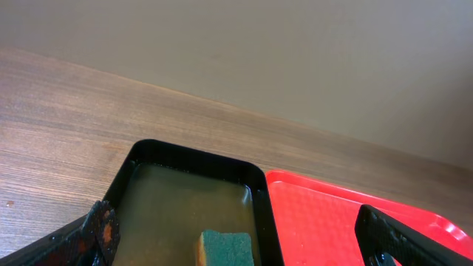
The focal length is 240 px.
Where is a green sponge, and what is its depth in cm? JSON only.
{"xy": [224, 248], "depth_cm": 23.9}
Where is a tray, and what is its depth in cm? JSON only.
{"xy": [315, 206], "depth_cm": 38.7}
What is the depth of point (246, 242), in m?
0.25
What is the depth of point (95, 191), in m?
0.28
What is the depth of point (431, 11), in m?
0.55
